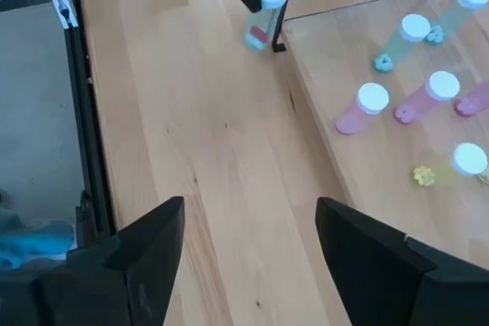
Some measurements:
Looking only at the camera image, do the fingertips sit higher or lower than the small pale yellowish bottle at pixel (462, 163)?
The fingertips are lower in the camera image.
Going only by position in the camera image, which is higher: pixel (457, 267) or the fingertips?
In the camera image, the fingertips appear higher than pixel (457, 267).
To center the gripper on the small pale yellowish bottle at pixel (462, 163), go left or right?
Right, that's it.
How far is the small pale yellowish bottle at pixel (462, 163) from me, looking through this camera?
Looks like 9.4 inches.
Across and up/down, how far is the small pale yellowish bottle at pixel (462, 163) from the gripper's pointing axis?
It's 7.1 inches right and 1.1 inches down in the gripper's frame.
